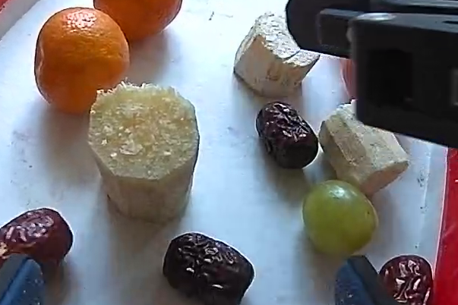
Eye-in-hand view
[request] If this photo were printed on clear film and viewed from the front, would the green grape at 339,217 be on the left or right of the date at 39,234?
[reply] right
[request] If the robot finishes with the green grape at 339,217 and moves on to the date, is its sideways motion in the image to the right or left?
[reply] left
